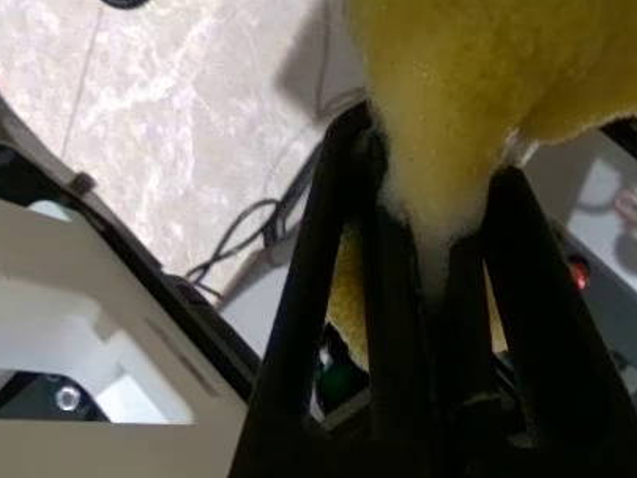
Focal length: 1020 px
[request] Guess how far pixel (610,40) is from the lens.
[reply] approx. 0.121 m
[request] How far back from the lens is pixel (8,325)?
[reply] approx. 0.345 m
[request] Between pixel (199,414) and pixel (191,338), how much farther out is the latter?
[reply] approx. 0.063 m
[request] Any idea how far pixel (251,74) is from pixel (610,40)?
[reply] approx. 1.311 m
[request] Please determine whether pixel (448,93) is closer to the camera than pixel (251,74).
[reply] yes
